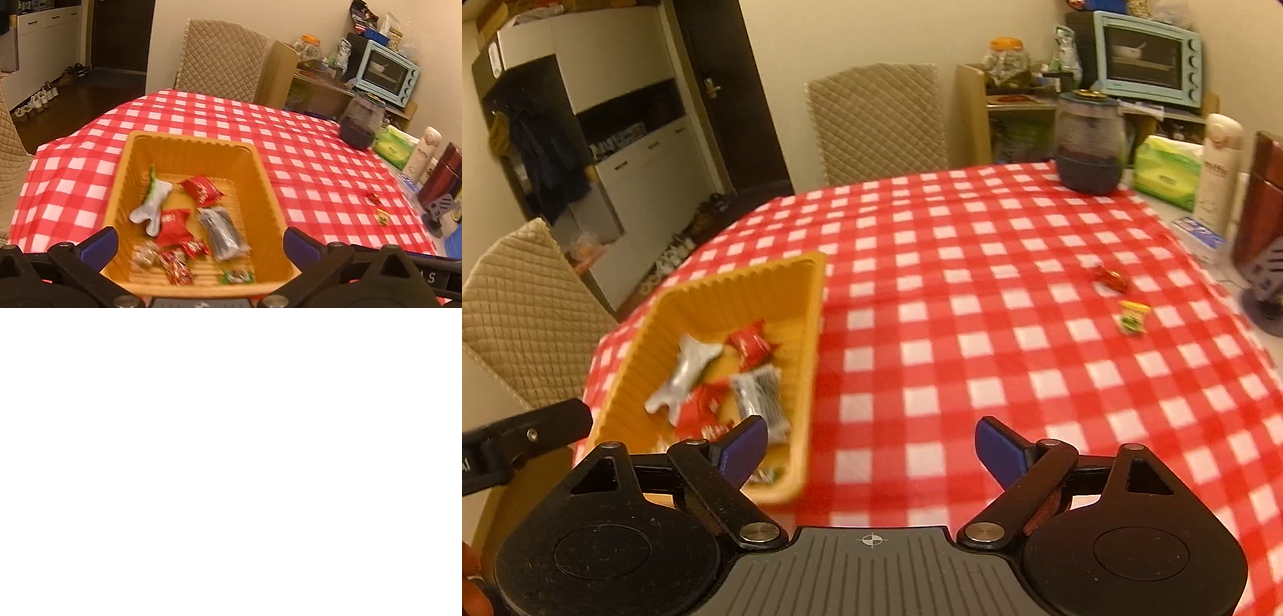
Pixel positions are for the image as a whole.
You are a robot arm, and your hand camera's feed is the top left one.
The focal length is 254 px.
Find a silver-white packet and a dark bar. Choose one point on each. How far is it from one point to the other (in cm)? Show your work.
Silver-white packet: pixel (153, 209), depth ≈ 33.8 cm
Dark bar: pixel (221, 235), depth ≈ 32.2 cm
Gap in the image plane ≈ 9.6 cm
Depth gap = 33.8 − 32.2 = 1.6 cm
Straight-line distance = √(gap in the image plane² + depth gap²) = √(9.6² + 1.6²) = 9.7 cm
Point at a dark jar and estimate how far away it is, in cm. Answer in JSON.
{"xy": [361, 122], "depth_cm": 63.4}
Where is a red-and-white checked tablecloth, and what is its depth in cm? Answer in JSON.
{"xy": [310, 170], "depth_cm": 52.7}
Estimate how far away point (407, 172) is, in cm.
57.7
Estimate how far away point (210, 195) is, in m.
0.375
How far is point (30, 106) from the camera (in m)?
1.849
